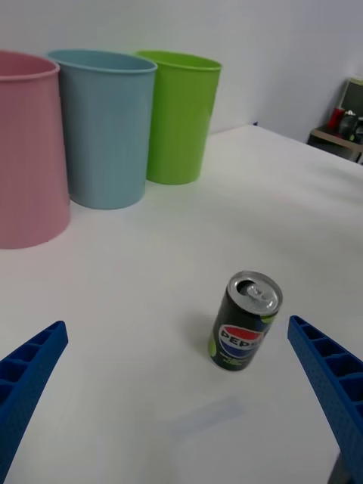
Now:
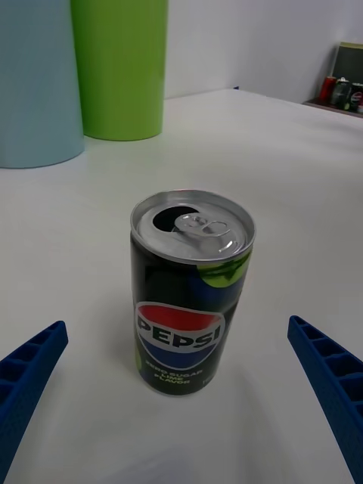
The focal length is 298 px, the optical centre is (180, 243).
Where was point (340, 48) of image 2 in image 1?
[350, 83]
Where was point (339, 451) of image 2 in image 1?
[312, 403]
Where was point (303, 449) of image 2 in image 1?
[295, 400]
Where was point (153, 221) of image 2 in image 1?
[236, 287]
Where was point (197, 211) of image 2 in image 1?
[255, 284]
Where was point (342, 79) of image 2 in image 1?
[350, 112]
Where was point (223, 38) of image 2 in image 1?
[249, 86]
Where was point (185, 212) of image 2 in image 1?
[250, 283]
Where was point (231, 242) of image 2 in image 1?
[272, 302]
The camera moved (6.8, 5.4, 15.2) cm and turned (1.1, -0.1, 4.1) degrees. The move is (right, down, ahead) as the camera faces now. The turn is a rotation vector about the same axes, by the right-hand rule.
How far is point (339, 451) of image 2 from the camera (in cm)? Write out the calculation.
Same point in image 1: (312, 403)
Lens distortion: small
With the camera's turn undone = (312, 403) rotated by (-1.1, 0.1, -4.1) degrees = (325, 401)
Disparity in y = 401 - 451 = -50 px
Pixels from centre = 401 - 243 = 158 px
Depth = (focal length · move down - pixels from centre · move ahead) / disparity = (298 · 5.4 - 158 · 15.2) / (-50) = (1609.2 - 2401.6) / (-50) = -792.4 / (-50) = 15.8 cm
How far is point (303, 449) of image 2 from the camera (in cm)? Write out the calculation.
Same point in image 1: (295, 400)
Lens distortion: small
With the camera's turn undone = (295, 400) rotated by (-1.1, 0.1, -4.1) degrees = (308, 399)
Disparity in y = 399 - 449 = -50 px
Pixels from centre = 399 - 243 = 156 px
Depth = (focal length · move down - pixels from centre · move ahead) / disparity = (298 · 5.4 - 156 · 15.2) / (-50) = (1609.2 - 2371.2) / (-50) = -762 / (-50) = 15.2 cm
